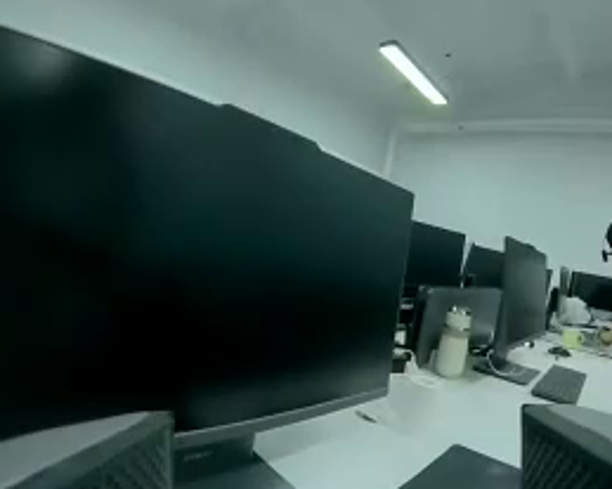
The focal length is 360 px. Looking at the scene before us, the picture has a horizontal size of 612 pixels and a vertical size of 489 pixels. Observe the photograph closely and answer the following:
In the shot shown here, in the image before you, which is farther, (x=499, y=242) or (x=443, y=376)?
(x=499, y=242)

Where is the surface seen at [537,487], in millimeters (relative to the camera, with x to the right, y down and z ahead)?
(55, 62, 67)

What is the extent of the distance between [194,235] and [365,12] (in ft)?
11.573

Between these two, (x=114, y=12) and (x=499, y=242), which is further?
(x=499, y=242)

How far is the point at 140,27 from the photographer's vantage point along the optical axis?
257.8 cm

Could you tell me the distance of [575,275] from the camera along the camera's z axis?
116.39 inches

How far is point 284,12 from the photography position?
3180 millimetres

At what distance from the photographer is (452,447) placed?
56.2 cm

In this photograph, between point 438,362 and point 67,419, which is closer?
point 67,419

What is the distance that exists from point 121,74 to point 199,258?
16.4cm

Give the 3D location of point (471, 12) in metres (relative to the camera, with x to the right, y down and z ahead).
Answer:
(1.428, -2.129, 2.640)

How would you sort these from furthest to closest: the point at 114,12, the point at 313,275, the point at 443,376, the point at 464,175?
the point at 464,175 > the point at 114,12 > the point at 443,376 > the point at 313,275

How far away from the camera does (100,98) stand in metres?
0.248

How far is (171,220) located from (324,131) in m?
3.930

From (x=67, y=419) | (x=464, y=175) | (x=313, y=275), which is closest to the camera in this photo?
(x=67, y=419)

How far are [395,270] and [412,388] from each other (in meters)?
0.269

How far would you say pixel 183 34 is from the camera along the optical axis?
280.7 cm

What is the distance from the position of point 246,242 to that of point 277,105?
350.9 centimetres

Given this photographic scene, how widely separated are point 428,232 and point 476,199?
316.6 centimetres

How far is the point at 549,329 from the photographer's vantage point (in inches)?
74.44

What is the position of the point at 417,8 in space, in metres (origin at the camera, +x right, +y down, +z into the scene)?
(0.946, -2.182, 2.776)

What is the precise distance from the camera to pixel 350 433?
0.601 metres

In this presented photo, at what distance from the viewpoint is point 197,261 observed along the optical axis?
314 millimetres
